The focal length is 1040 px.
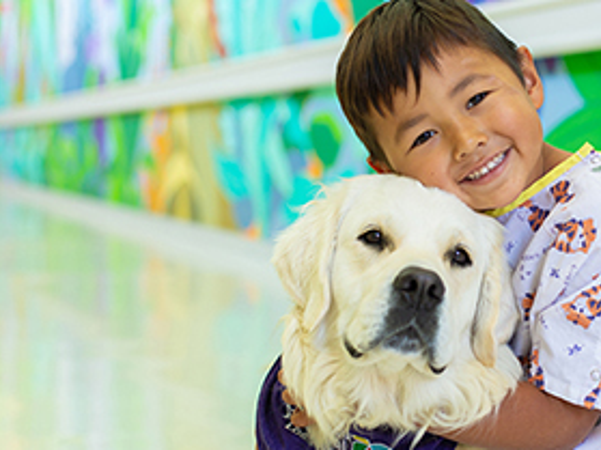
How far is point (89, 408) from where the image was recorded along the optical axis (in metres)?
2.38

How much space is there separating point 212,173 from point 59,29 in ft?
13.8

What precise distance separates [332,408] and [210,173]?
5034mm

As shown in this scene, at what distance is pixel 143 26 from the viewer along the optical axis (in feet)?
23.7

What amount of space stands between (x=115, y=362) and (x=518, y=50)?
1736 mm

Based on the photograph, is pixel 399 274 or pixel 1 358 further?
pixel 1 358

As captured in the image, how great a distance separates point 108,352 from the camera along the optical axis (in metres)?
2.98

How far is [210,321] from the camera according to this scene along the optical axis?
3.38m

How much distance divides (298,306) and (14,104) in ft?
37.5

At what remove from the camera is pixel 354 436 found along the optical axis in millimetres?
1211

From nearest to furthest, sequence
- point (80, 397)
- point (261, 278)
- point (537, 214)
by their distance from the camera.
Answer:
1. point (537, 214)
2. point (80, 397)
3. point (261, 278)

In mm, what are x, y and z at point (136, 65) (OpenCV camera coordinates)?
(-1130, -1114, 7477)

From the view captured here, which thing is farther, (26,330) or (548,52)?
(26,330)

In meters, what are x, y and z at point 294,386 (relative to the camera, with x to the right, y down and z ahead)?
(-0.01, 0.19, 1.24)

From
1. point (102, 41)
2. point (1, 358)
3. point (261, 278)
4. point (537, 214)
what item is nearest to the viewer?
point (537, 214)

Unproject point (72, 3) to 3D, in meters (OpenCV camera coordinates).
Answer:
(-1.91, -1.88, 9.12)

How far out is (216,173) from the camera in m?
6.05

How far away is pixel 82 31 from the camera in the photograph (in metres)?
8.89

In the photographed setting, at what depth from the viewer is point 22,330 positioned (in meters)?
3.34

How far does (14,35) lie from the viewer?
11813 millimetres

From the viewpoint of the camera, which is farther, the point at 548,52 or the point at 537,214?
the point at 548,52

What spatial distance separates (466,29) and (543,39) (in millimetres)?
1664

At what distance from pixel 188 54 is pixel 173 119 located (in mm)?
562
